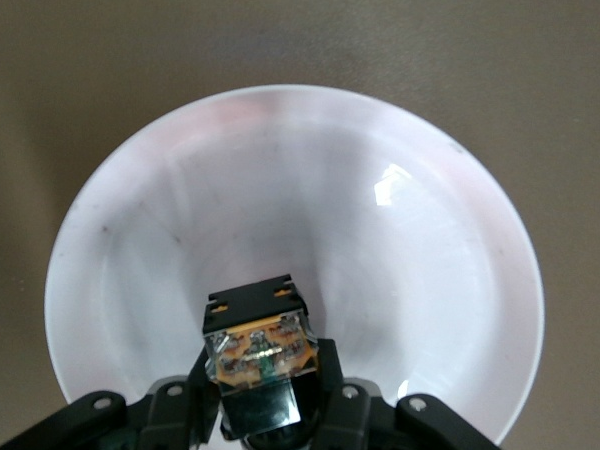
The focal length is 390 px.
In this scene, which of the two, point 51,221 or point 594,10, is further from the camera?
point 51,221

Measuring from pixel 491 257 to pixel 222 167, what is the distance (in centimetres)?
10.6

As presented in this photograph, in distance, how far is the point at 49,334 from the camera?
5.67 inches

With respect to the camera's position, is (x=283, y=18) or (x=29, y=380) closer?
(x=283, y=18)

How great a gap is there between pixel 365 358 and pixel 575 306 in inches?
3.58

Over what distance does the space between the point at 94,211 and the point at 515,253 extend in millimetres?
154

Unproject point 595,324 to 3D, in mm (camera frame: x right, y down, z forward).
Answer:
(126, 42, 163)

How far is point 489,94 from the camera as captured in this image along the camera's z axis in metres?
0.141

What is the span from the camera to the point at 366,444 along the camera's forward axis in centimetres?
9.3

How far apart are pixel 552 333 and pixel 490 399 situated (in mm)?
40

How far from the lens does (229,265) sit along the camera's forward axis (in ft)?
0.501

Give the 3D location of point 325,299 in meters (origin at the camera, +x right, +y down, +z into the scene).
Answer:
(0.010, 0.030, 0.156)

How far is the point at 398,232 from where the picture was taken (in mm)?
147

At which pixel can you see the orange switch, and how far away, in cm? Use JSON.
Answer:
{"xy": [260, 343], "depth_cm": 12.8}

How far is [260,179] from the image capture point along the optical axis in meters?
0.143

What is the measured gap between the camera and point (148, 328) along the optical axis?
160mm

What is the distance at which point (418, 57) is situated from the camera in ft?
0.452

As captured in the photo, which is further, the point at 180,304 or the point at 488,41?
the point at 180,304
